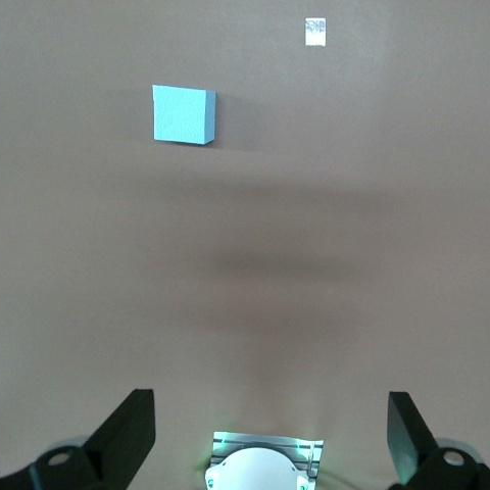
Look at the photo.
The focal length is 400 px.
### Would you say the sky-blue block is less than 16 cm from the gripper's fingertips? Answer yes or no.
No

